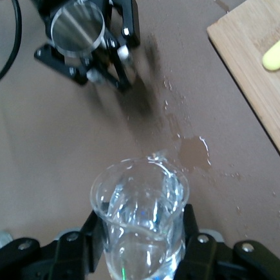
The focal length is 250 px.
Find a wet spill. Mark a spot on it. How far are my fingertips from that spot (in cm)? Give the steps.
Where the fingertips would meet: pixel (145, 217), depth: about 16.4 cm
Wet spill: pixel (194, 154), depth: about 30.1 cm
Forward = object depth - fingertip depth = 30.1 - 16.4 = 13.7 cm
Right of the fingertips: about 5.0 cm
Down from the fingertips: about -2.6 cm
Total distance = sqrt(forward^2 + right^2 + down^2) = sqrt(13.7^2 + 5.0^2 + (-2.6)^2) = 14.8 cm
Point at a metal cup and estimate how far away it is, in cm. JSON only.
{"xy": [77, 24], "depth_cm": 22.6}
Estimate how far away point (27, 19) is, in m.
0.457
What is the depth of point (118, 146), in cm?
34.3
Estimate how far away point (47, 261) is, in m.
0.106
